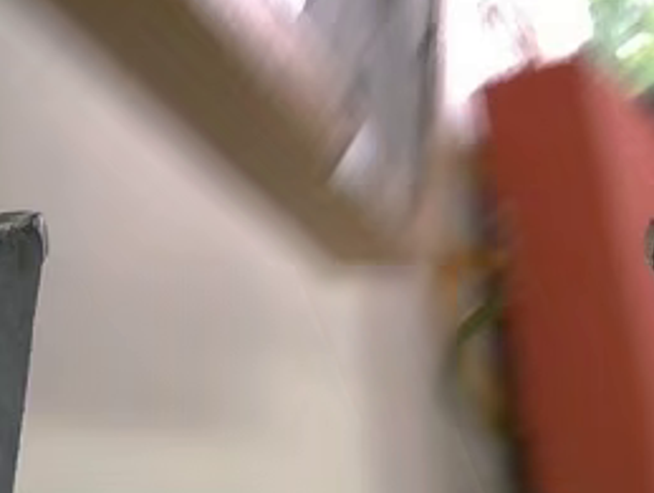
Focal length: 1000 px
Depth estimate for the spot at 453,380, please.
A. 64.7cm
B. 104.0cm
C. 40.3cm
C
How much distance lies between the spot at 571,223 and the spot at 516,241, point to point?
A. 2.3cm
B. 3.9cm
A
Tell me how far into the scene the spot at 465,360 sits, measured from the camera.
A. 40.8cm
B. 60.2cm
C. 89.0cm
A
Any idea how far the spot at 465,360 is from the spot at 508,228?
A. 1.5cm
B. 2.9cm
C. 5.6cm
C
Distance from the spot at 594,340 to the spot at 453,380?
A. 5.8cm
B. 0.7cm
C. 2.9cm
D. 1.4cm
A
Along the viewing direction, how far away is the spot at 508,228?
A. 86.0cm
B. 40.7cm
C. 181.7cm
B
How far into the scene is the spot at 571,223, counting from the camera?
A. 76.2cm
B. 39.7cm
B
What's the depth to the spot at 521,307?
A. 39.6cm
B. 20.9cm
A
